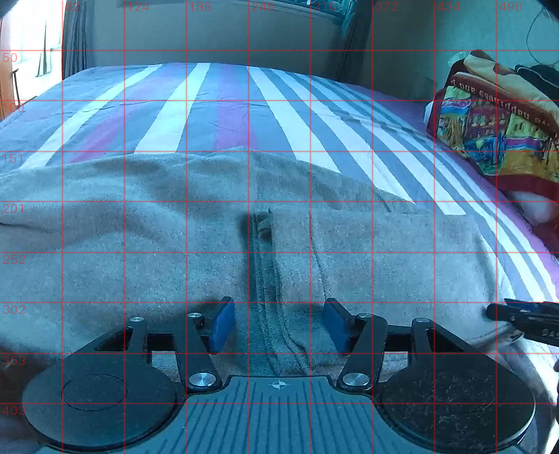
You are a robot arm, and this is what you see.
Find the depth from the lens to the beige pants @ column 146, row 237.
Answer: roughly 173 mm
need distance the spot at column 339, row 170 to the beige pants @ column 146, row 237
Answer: roughly 261 mm
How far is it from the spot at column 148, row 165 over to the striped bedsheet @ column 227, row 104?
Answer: roughly 317 mm
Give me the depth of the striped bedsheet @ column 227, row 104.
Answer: roughly 472 mm
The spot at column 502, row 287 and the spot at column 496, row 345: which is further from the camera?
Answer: the spot at column 502, row 287
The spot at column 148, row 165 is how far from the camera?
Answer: roughly 228 mm
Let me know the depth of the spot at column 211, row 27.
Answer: roughly 1224 mm
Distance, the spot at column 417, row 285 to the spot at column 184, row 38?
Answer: roughly 1837 mm
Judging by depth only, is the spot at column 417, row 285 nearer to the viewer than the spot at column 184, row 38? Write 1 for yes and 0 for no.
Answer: 1
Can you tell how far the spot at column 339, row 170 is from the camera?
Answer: roughly 341 mm
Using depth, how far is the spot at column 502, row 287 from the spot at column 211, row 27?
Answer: roughly 1888 mm
